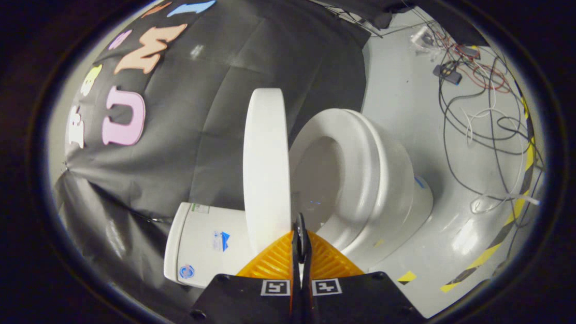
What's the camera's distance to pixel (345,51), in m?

It's roughly 0.648 m from the lens.

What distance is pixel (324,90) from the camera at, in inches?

26.6 in or so.

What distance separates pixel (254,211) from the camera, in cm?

Looks like 13.7 cm.

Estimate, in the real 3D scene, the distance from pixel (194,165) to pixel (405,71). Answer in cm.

~103.3 cm

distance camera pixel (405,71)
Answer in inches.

About 19.8 in from the camera.

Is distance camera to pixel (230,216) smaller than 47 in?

yes

